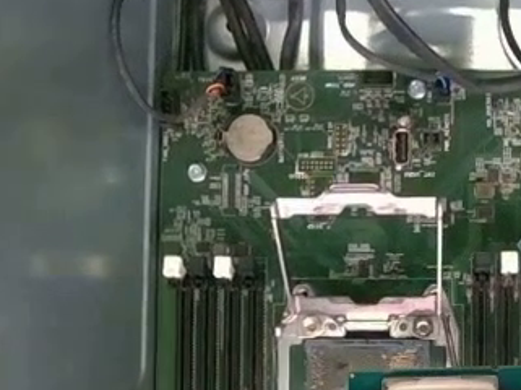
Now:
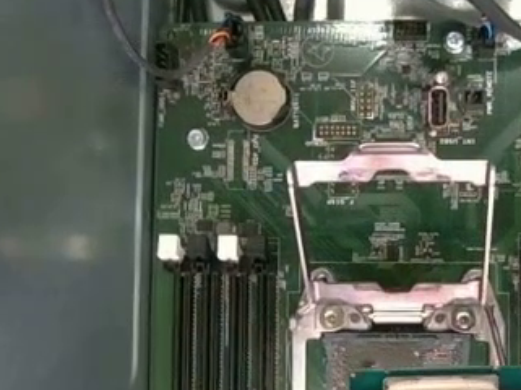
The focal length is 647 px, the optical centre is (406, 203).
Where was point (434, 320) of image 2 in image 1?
[398, 329]
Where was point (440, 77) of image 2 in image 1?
[403, 120]
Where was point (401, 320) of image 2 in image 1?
[370, 328]
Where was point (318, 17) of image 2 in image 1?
[301, 64]
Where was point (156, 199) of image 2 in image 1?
[161, 224]
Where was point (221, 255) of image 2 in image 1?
[217, 273]
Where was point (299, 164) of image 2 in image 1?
[280, 201]
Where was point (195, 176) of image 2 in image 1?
[195, 204]
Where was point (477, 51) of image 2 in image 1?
[436, 97]
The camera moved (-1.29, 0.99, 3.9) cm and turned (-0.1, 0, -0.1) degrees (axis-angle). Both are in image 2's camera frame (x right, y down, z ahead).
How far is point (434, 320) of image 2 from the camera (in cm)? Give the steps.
Same point in image 1: (398, 329)
Lens distortion: small
Corrected for the turn = (398, 329) rotated by (0.1, 0, 0.1) degrees = (398, 328)
Parallax in x = 398 - 434 = -36 px
Pixels from centre = 398 - 406 = -8 px
Depth = (focal length · move right - pixels from centre · move ahead) / parallax = (647 · (-1.29) - (-8) · 3.9) / (-36) = (-834.63 - (-31.2)) / (-36) = -803.43 / (-36) = 22.3 cm
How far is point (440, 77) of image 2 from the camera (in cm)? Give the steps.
Same point in image 1: (403, 120)
Lens distortion: small
Corrected for the turn = (403, 120) rotated by (0.1, 0, 0.1) degrees = (403, 119)
Parallax in y = 119 - 77 = 42 px
Pixels from centre = 119 - 203 = -84 px
Depth = (focal length · move down - pixels from centre · move ahead) / parallax = (647 · 0.99 - (-84) · 3.9) / 42 = (640.53 - (-327.6)) / 42 = 968.13 / 42 = 23.1 cm
